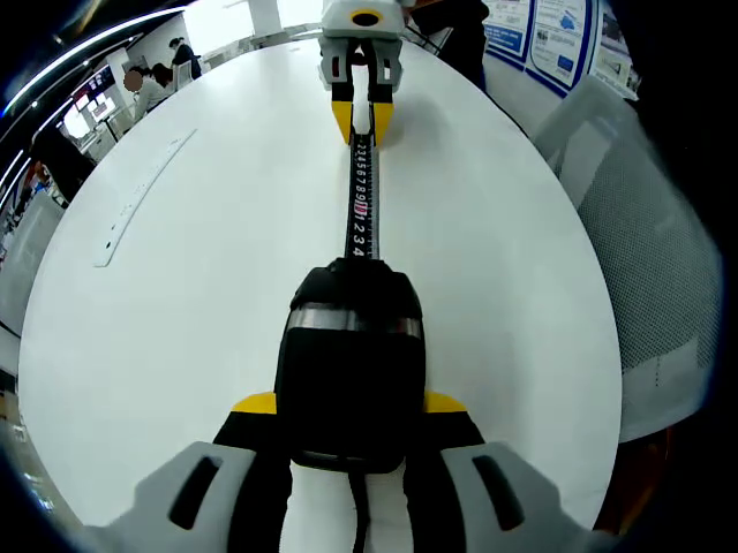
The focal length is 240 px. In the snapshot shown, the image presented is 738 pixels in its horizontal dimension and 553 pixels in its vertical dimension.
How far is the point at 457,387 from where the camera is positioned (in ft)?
0.445

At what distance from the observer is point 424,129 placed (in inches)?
10.52

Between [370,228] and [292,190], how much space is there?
0.088 meters

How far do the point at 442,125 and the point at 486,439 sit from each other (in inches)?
14.33

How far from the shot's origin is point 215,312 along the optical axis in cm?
15.6

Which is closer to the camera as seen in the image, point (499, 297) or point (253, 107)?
point (499, 297)

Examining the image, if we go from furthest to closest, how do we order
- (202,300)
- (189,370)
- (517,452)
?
(202,300) → (189,370) → (517,452)

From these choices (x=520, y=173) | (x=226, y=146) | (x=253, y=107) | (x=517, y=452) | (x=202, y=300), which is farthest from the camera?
(x=253, y=107)

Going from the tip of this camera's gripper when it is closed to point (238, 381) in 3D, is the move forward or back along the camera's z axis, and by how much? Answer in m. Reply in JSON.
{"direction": "forward", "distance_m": 0.020}

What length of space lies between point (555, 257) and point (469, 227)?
9.6cm

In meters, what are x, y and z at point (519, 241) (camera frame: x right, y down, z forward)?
(0.142, -0.043, 0.187)

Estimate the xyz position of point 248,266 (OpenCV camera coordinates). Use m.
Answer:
(-0.087, -0.017, 0.173)

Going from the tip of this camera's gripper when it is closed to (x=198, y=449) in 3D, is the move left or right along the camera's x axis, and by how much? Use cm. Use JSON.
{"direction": "left", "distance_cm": 5.6}

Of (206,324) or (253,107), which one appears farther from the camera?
(253,107)

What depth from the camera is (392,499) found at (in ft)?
0.344

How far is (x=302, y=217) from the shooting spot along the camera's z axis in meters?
0.194

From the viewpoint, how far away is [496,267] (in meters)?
0.174

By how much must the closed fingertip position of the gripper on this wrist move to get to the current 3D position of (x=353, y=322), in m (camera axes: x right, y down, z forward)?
(-0.006, -0.048, -0.035)

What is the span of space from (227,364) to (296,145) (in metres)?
0.244

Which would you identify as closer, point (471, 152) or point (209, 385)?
point (209, 385)

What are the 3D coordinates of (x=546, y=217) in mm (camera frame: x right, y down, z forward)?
(199, -78, 203)

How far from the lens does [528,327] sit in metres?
0.152

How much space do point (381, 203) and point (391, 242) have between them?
0.140 ft

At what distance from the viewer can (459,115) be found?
0.981ft

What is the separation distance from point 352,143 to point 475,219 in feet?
0.497

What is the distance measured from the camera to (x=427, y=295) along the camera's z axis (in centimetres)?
16.3

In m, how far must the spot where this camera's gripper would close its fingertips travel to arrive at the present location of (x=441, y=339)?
0.064
